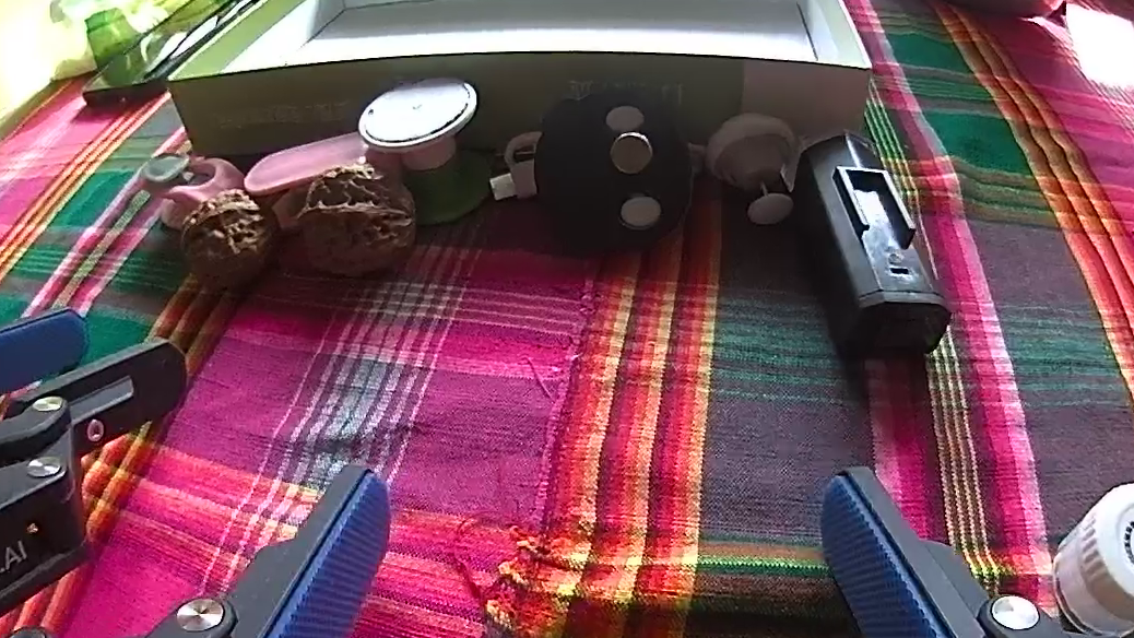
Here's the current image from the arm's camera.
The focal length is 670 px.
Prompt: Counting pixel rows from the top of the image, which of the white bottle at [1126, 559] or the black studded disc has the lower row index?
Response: The black studded disc

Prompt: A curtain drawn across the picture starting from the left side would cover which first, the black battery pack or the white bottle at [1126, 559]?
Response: The black battery pack

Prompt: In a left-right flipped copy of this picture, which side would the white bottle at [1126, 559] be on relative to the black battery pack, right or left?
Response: Left

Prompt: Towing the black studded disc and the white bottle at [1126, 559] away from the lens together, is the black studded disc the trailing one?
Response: No

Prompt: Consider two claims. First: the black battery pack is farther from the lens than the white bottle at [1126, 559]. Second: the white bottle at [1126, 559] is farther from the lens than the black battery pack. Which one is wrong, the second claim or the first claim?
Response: The second claim

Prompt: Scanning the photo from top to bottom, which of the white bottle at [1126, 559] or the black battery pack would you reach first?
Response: The black battery pack

